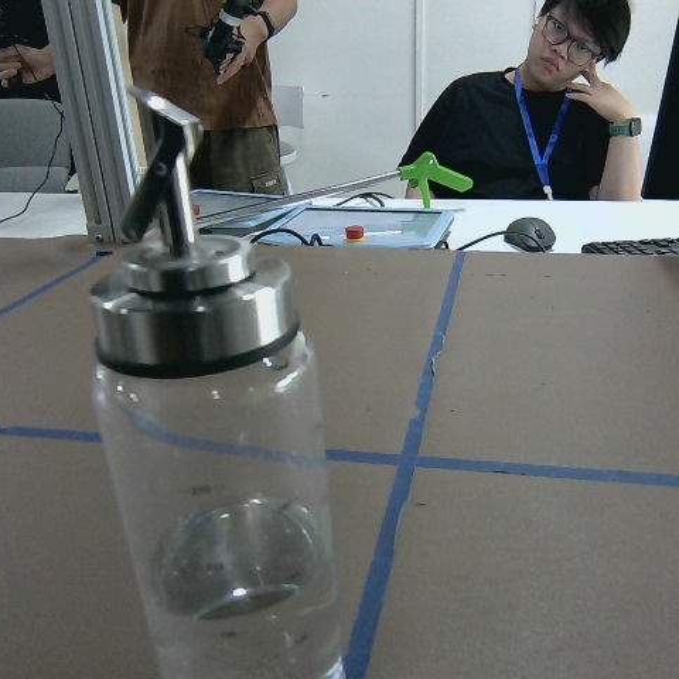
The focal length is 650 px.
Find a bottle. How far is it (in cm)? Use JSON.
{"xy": [207, 388], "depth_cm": 16.1}
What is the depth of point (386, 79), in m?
2.447
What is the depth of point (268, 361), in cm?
16.8
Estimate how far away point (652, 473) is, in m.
0.362
